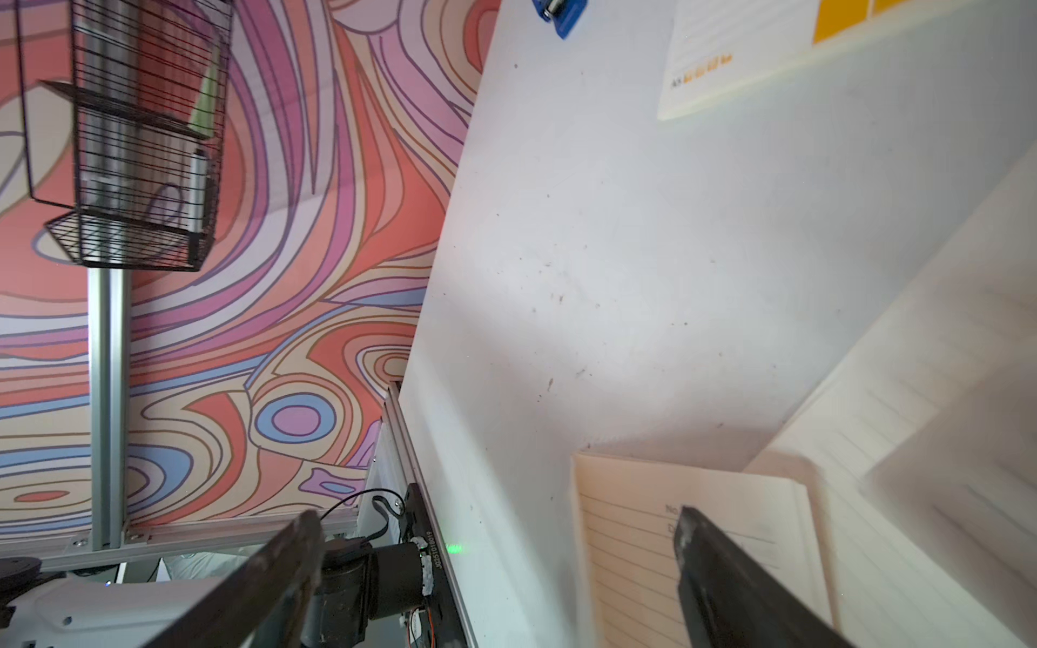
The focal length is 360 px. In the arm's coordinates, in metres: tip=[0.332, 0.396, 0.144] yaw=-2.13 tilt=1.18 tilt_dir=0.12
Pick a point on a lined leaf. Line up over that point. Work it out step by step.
Lined leaf: pixel (628, 522)
Where the gripper would land: (748, 504)
Error right in the image ≈ -0.068 m
Error up in the image ≈ -0.016 m
Image right, in the arm's axes = (cos(yaw), sin(yaw)) = (cos(-2.13), sin(-2.13)) = (-0.531, -0.848)
Image up, in the arm's axes = (-sin(yaw), cos(yaw)) = (0.848, -0.531)
Move = error right × image right + error up × image up = -0.068 × (-0.531, -0.848) + (-0.016) × (0.848, -0.531) = (0.023, 0.066) m
Goal = tip + move = (0.332, 0.396) + (0.023, 0.066) = (0.355, 0.462) m
Distance to move = √(0.023² + 0.066²) = 0.070 m
Lined up already (within 0.02 m)? 0.070 ≥ 0.02, so no
